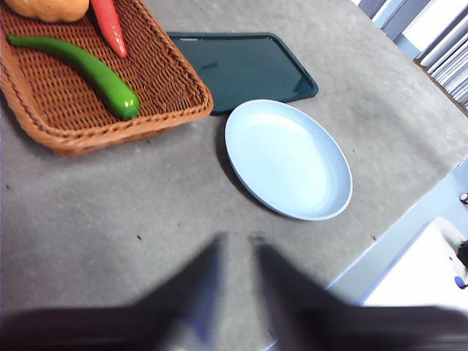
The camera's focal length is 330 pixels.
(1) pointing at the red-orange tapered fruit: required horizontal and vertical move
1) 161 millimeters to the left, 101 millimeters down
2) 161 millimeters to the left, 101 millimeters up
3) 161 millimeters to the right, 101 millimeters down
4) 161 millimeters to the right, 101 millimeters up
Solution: 2
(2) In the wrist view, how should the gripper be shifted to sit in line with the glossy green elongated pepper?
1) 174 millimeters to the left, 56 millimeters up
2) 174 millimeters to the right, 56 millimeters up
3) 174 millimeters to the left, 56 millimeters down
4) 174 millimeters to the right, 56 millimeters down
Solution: 1
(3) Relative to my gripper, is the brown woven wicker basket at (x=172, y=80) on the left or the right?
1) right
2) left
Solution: 2
